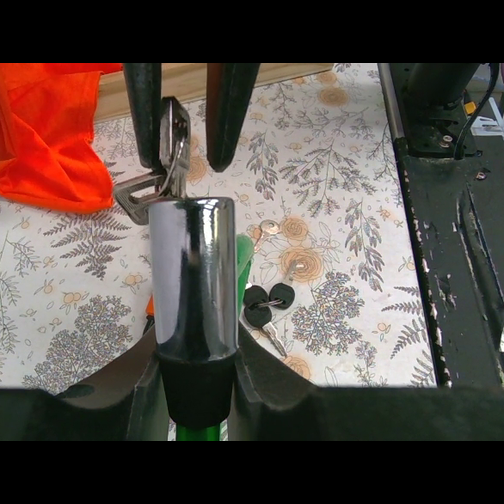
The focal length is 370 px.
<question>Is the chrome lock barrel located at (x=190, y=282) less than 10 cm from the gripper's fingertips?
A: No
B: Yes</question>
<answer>B</answer>
